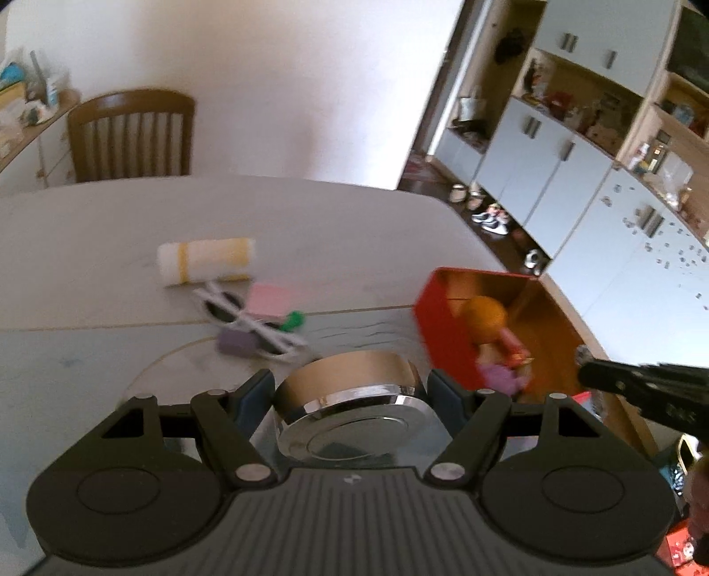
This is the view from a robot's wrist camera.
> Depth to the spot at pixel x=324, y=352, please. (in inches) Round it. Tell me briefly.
About 13 inches.
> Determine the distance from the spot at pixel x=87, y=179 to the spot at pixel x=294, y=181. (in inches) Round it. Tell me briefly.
Estimated: 34 inches.
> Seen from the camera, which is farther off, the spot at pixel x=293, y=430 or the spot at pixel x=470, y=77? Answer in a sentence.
The spot at pixel x=470, y=77 is farther.
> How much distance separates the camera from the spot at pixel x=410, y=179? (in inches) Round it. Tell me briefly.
About 100 inches from the camera.
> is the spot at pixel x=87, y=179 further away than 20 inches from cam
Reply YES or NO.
YES.
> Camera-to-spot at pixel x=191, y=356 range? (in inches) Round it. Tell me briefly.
11 inches, roughly.
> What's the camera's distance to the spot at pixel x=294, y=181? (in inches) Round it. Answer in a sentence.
Its depth is about 21 inches.
